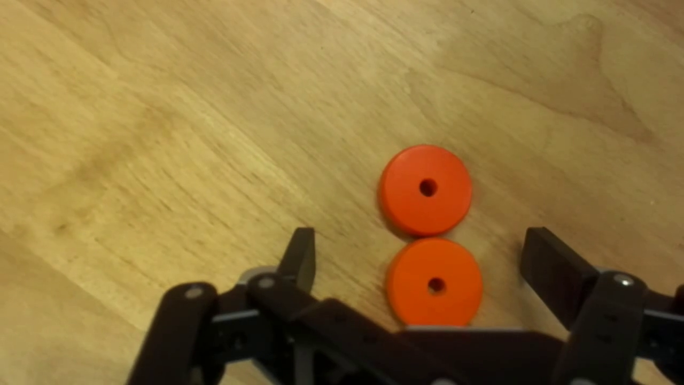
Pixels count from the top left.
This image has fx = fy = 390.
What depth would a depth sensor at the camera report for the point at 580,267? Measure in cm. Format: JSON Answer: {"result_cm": 12.5}
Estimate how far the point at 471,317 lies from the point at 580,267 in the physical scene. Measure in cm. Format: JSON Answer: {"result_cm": 4.3}
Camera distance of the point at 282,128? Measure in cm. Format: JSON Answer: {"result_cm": 16.4}
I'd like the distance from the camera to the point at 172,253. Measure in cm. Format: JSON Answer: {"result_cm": 15.5}
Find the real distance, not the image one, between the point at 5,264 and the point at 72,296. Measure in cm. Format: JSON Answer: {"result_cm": 2.9}
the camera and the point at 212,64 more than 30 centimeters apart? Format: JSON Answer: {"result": false}
